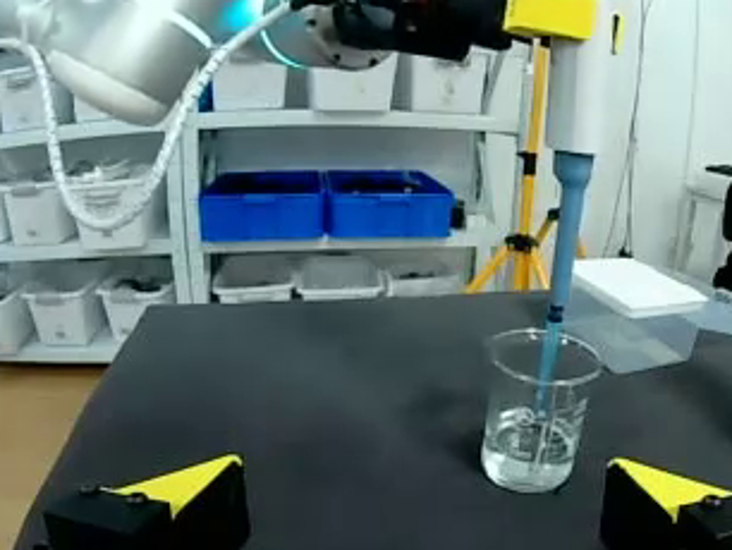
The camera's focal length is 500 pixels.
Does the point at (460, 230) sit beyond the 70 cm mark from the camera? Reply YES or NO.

YES

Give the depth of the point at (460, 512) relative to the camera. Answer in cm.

25.5 cm, roughly.

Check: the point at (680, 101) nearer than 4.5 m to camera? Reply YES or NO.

YES

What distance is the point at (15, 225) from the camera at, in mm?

1559 mm, roughly.

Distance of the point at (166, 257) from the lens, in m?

Somewhere near 1.981 m.

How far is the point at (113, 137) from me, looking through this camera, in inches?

It's 74.9 in away.

